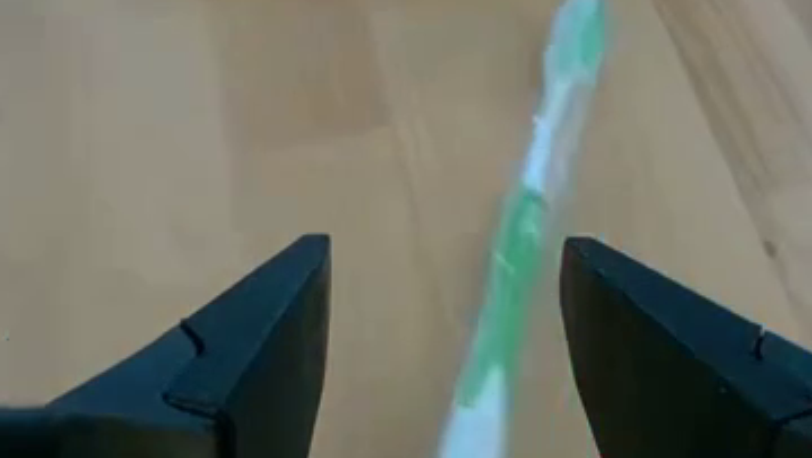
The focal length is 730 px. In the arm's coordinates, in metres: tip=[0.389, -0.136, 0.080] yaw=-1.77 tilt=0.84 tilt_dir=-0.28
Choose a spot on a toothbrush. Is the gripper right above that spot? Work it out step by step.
Toothbrush: pixel (477, 427)
Spot straight below the gripper: (390, 371)
Offset right in the image ≈ 0.022 m
Offset up in the image ≈ -0.013 m
Image right, in the arm's axes = (cos(yaw), sin(yaw)) = (cos(-1.77), sin(-1.77)) = (-0.198, -0.980)
Image up, in the arm's axes = (-sin(yaw), cos(yaw)) = (0.980, -0.198)
Move = offset right × image right + offset up × image up = 0.022 × (-0.198, -0.980) + (-0.013) × (0.980, -0.198) = (-0.017, -0.019) m
New position = tip + move = (0.389, -0.136) + (-0.017, -0.019) = (0.372, -0.155) m
Distance to move = √((-0.017)² + (-0.019)²) = 0.025 m
Lined up (within 0.02 m)? 0.025 ≥ 0.02, so no
